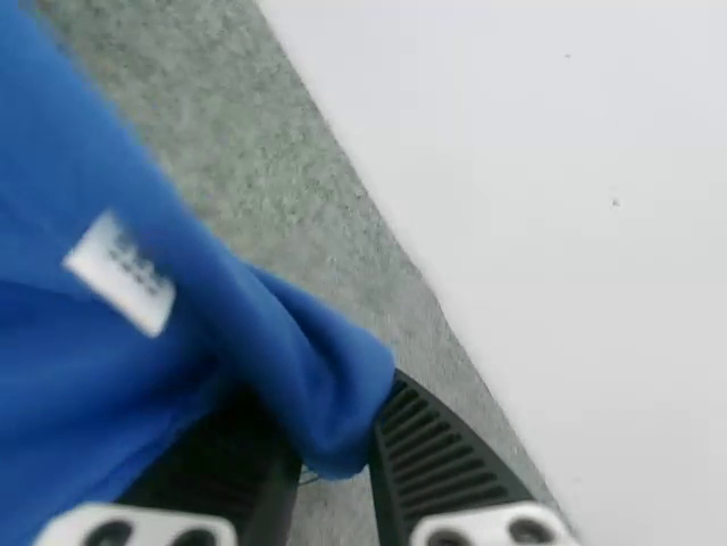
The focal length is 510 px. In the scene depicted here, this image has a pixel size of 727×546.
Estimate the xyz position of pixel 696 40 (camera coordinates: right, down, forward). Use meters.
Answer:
(0.137, -0.099, 0.218)

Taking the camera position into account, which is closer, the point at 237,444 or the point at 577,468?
the point at 237,444

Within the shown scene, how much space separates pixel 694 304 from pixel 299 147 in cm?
23.0

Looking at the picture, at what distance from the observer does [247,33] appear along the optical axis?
0.271m

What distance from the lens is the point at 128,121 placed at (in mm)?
214

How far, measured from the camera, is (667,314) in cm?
28.5

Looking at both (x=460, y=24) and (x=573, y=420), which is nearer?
(x=460, y=24)

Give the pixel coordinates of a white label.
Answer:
(119, 274)

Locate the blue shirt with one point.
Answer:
(149, 342)

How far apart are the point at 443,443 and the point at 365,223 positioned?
22.6 centimetres

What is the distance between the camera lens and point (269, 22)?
0.932 feet

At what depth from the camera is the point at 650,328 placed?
29.3 cm

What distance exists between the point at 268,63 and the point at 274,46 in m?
0.013

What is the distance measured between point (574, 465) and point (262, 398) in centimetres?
34.6

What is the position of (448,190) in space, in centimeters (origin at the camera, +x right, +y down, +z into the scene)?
(4.3, -4.9, 30.0)

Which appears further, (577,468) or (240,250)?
(577,468)

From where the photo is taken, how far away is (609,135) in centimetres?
25.1

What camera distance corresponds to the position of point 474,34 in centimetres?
25.1

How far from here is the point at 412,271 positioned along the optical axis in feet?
1.107
